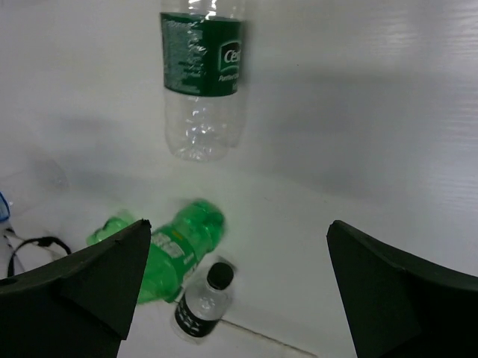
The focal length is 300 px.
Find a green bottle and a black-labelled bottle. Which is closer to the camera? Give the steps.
Green bottle: at (181, 242), depth ≈ 29.7 cm
Black-labelled bottle: at (205, 302), depth ≈ 37.3 cm
Depths: 29.7 < 37.3
Answer: green bottle
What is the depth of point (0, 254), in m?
0.804
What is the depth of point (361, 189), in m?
0.258
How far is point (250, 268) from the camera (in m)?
0.370
